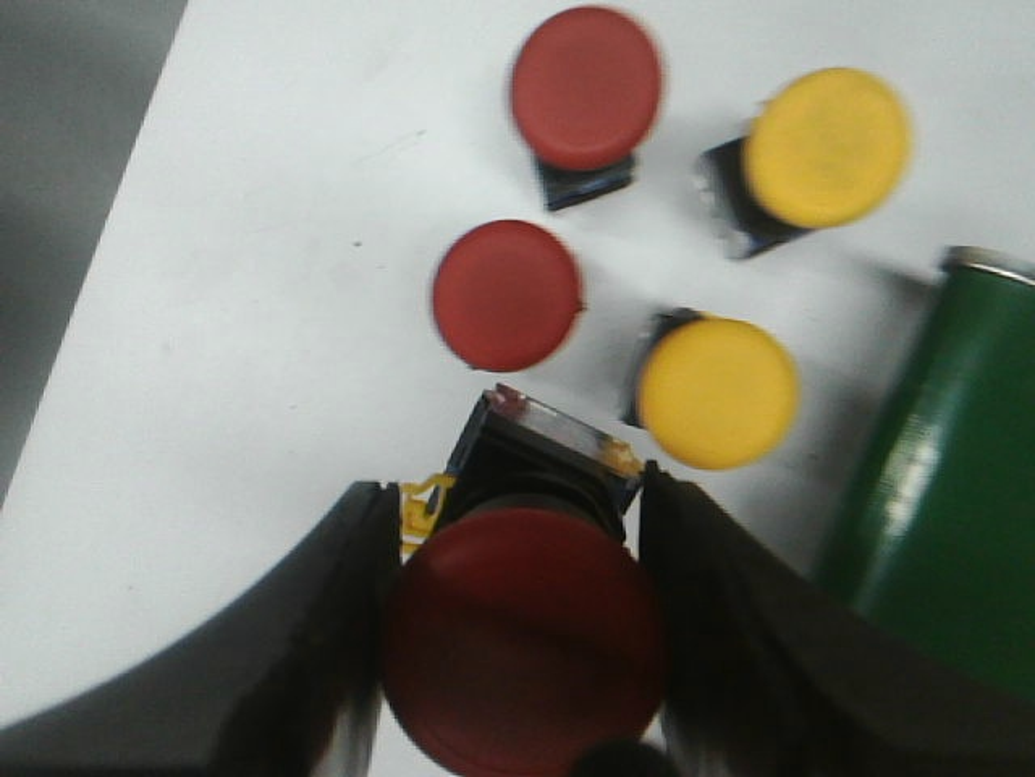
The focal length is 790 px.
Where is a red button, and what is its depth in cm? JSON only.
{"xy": [587, 68], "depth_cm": 18.7}
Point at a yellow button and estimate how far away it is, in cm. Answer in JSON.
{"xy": [828, 144], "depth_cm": 18.7}
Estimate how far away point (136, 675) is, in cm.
6.9
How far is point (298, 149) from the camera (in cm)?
26.5
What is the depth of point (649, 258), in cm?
26.3
